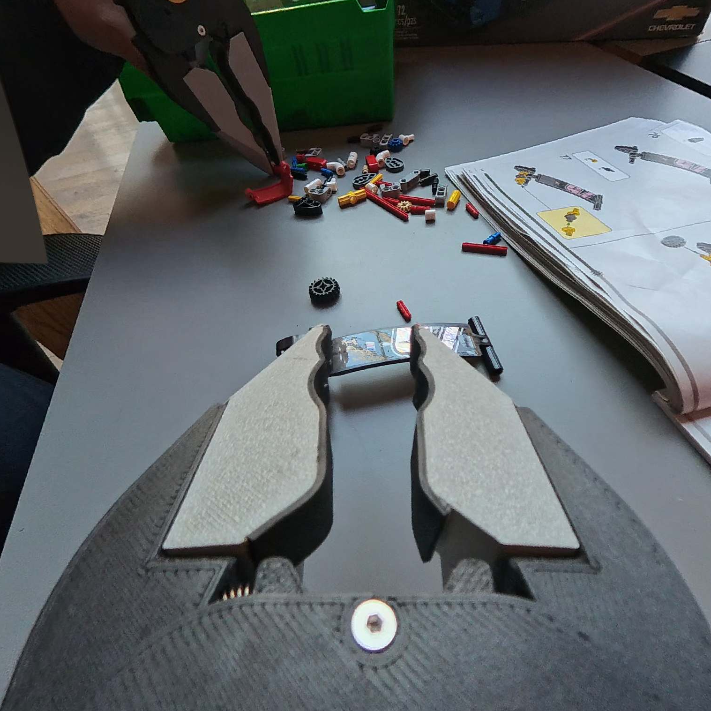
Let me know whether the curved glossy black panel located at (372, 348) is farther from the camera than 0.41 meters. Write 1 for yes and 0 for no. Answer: 0
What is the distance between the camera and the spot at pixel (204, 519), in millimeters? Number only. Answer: 68
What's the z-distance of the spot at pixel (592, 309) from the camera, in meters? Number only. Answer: 0.204
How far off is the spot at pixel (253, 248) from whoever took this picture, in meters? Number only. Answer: 0.311
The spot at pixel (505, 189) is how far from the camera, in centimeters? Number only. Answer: 29.4
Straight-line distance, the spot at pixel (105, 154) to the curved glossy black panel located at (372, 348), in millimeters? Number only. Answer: 2891
